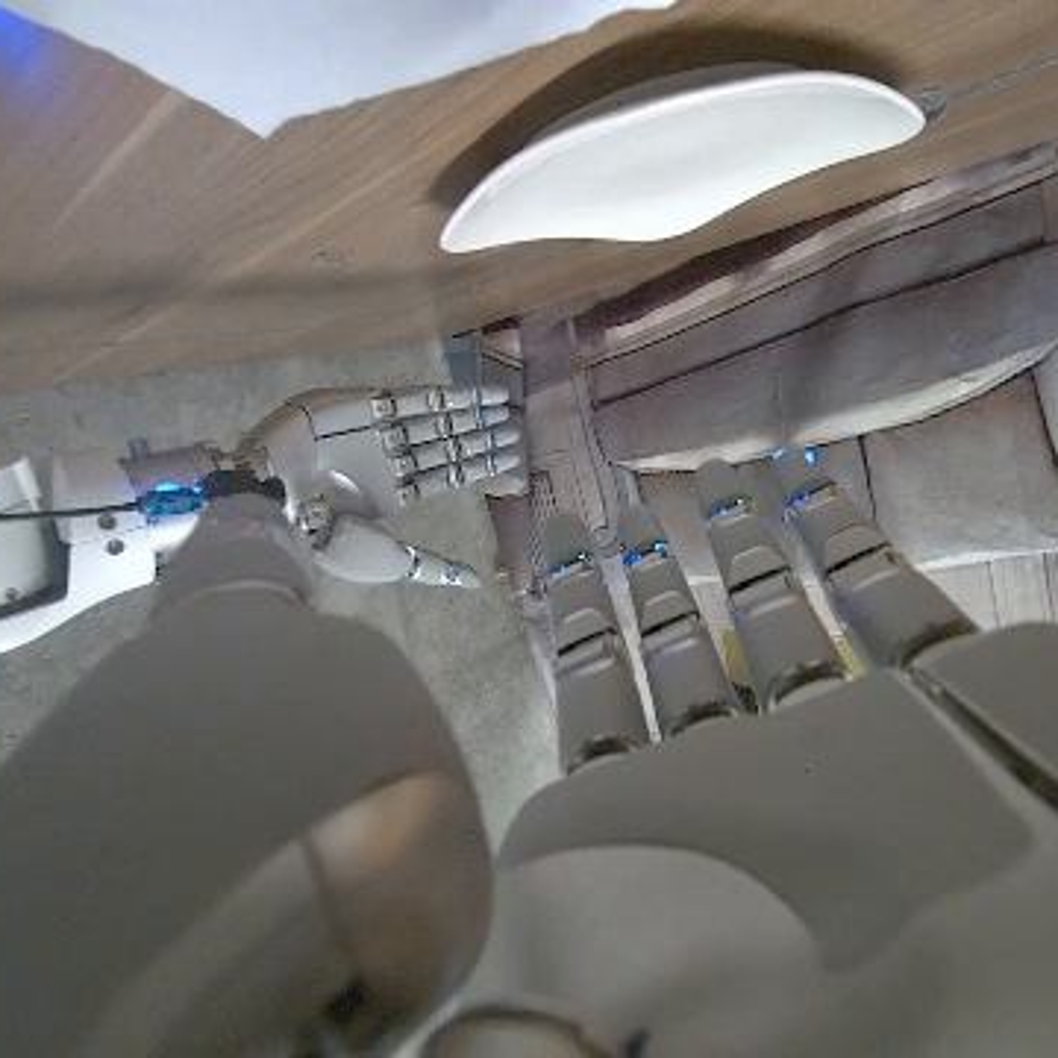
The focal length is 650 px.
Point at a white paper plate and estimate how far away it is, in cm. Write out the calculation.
Position in the image: (677, 154)
Edge pixels: (439, 242), (893, 90)
Size in the image = √((893 − 439)² + (242 − 90)²) = 479 px
True size ≈ 20.8 cm
Depth = focal length × true size ÷ size in the image = 650 × 20.8 ÷ 479 = 28.2 cm
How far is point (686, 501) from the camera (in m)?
0.904
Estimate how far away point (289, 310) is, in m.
0.511
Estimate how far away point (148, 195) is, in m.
0.235
